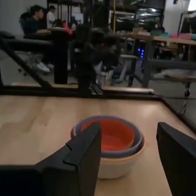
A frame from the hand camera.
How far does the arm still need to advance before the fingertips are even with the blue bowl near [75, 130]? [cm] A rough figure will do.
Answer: 24 centimeters
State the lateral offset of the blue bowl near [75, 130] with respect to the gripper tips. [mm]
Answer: Left by 87 millimeters
